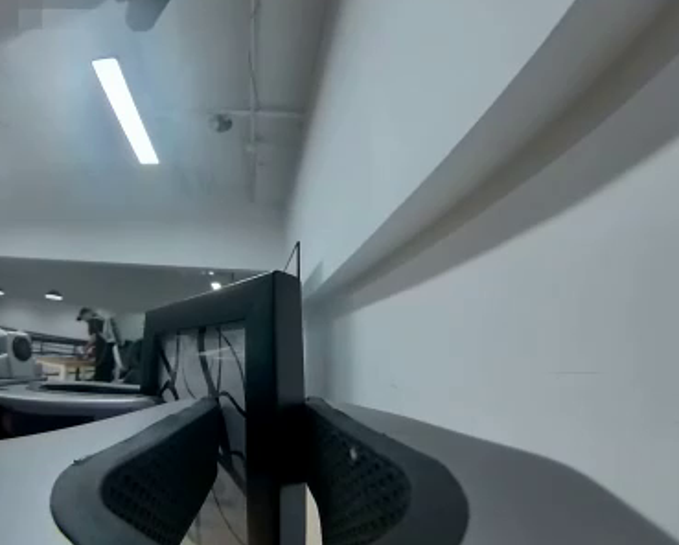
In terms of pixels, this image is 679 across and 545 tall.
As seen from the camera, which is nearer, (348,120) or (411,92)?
(411,92)

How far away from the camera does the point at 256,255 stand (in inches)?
126.03

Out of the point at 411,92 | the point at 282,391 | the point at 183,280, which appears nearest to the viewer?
the point at 282,391

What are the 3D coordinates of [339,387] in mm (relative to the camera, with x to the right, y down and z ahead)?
(21, 652, 1559)

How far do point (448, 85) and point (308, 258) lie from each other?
4.689 ft

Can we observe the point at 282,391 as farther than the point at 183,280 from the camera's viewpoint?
No

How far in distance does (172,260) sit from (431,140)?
3172mm

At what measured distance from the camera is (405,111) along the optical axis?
0.698 meters

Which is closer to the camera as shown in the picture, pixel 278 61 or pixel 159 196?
pixel 278 61

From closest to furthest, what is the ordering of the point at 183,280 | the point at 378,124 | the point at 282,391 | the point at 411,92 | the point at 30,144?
the point at 282,391 → the point at 411,92 → the point at 378,124 → the point at 30,144 → the point at 183,280

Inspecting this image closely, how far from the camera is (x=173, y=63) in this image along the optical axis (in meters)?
1.517

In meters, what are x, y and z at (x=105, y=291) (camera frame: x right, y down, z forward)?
(-3.552, 0.336, 3.271)

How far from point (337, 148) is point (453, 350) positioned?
1.024 metres

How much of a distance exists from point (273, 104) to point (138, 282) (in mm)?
3069

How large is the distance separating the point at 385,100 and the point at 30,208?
15.484ft

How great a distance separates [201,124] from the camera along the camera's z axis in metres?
2.083

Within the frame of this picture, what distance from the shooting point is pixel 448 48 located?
19.56 inches

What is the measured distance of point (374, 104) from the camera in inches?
34.78

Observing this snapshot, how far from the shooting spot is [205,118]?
2036 mm

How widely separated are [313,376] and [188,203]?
2557 millimetres

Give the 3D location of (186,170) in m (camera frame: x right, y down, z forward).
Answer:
(-1.597, -1.137, 2.573)

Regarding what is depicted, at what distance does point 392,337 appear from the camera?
1.050 metres

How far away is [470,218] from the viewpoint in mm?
685
